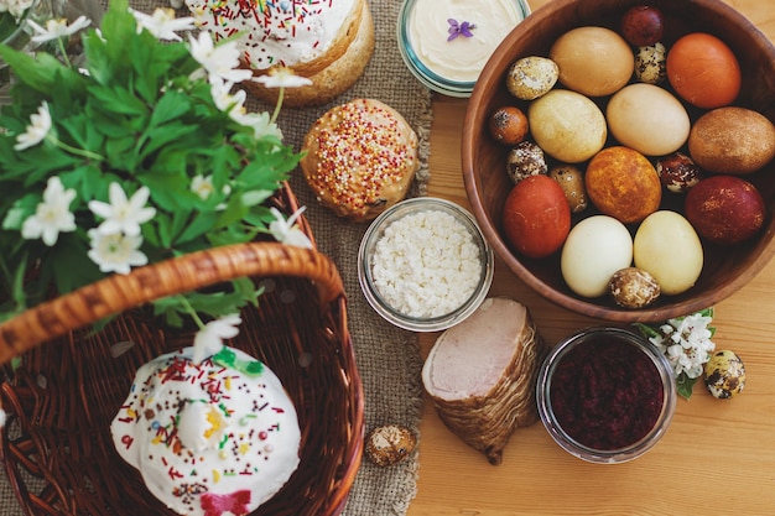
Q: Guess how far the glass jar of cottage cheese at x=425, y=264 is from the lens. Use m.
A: Approximately 0.804m.
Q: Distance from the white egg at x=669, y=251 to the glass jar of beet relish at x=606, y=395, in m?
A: Approximately 0.101m.
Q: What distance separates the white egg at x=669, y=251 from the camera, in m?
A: Approximately 0.755m.
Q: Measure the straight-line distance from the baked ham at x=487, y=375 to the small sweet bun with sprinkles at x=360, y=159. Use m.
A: Approximately 0.164m.
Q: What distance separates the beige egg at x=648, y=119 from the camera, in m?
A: Approximately 0.768m.
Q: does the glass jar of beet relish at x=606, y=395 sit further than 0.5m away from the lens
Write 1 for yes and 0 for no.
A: 1
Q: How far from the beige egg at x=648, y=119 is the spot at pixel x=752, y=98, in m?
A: Approximately 0.068m.
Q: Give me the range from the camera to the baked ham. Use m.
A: Approximately 0.782m.
